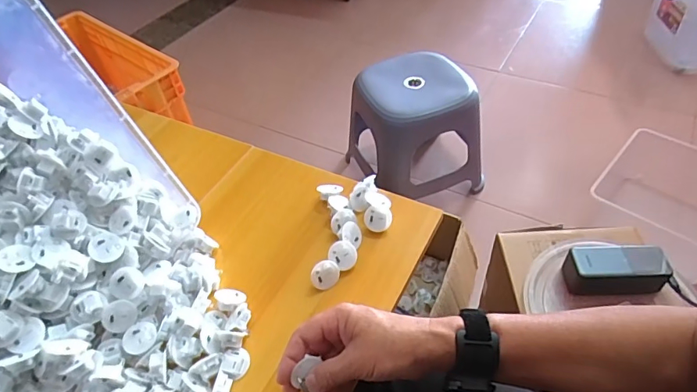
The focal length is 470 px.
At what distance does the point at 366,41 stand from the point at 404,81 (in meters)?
0.69

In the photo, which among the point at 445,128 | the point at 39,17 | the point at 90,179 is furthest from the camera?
the point at 445,128

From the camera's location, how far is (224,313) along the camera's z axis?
50.5cm

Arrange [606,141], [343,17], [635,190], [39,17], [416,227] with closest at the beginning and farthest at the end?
[39,17]
[416,227]
[635,190]
[606,141]
[343,17]

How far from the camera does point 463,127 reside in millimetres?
1085

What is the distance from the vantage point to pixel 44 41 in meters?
0.44

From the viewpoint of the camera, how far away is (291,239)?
0.58m

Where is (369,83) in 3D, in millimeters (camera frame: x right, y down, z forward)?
(49, -260, 1078)

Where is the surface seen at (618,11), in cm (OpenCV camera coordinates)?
(88.8, -60.8, 154.3)

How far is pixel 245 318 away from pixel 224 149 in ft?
0.98

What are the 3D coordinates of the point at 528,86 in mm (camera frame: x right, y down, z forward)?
(553, -337, 1440)

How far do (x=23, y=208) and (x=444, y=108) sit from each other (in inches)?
31.88

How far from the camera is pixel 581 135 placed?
149.1cm

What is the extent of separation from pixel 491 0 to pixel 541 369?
172.3cm

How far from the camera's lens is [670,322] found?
374mm

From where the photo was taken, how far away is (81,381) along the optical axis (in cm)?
44.0

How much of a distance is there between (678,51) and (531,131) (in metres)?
0.48

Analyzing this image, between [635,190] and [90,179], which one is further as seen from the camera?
[635,190]

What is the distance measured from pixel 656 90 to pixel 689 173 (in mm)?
423

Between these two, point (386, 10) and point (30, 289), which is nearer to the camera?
point (30, 289)

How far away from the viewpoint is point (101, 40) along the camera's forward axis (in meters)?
1.37

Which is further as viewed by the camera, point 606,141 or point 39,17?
point 606,141

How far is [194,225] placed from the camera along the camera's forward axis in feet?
1.83
